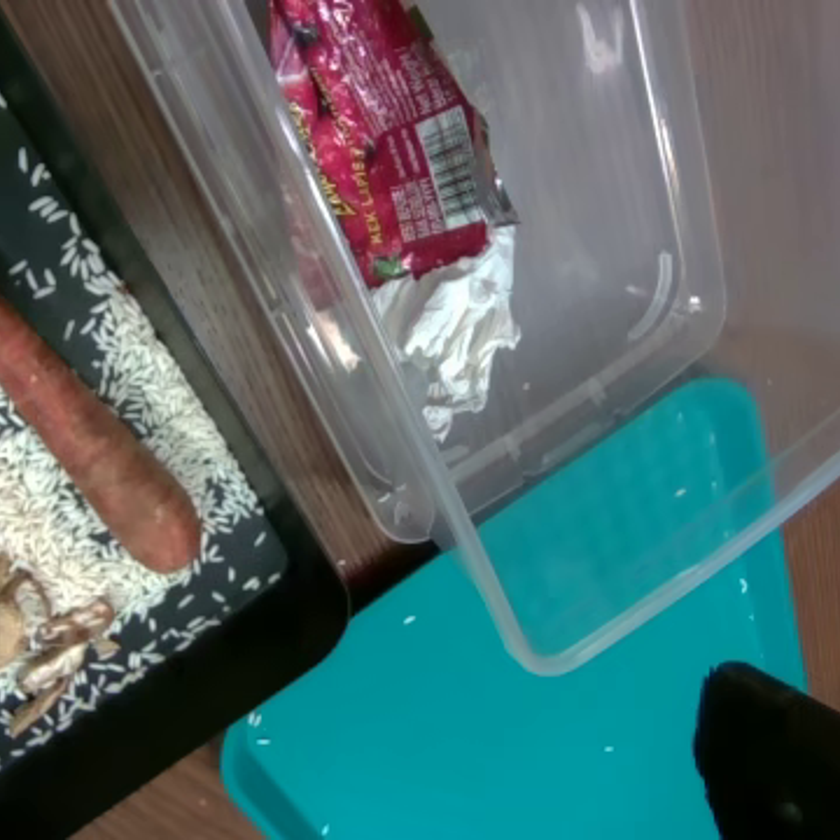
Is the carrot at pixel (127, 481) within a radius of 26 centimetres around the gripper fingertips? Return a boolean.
True
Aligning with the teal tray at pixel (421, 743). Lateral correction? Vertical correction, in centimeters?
You'd go 4.1 centimetres to the right and 23.6 centimetres down.
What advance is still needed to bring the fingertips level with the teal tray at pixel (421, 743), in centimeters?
Roughly 19.6 centimetres ahead of the tips.
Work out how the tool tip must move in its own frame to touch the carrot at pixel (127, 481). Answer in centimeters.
In the end effector's frame, the offset from the fingertips to the carrot at pixel (127, 481) is 6.8 centimetres to the left, 5.2 centimetres down and 14.0 centimetres forward.
